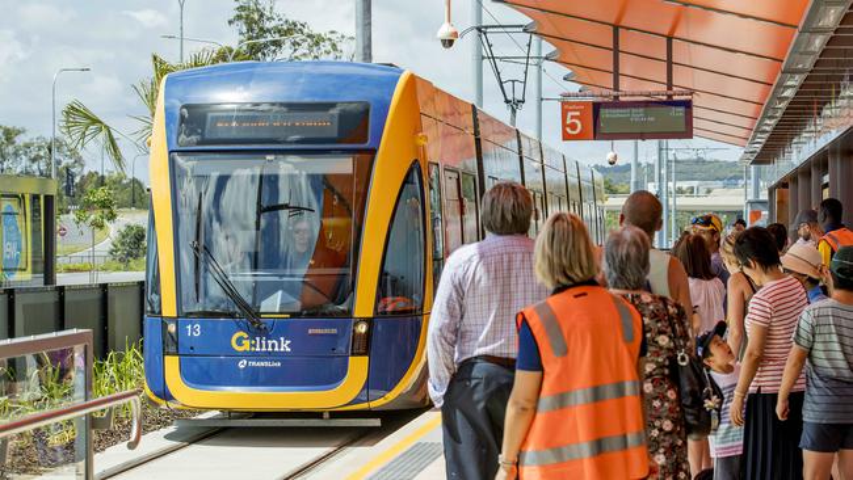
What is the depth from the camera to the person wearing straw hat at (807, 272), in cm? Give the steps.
Edges: (788, 248), (826, 296)
Actual size parallel to the image plane: about 34.8 cm
Apparent size = sqrt((826 - 788)^2 + (296 - 248)^2) = 61 px
Focal length: about 1440 px
Distance = focal length * actual size / apparent size = 1440 * 34.8 / 61 = 821.5 cm
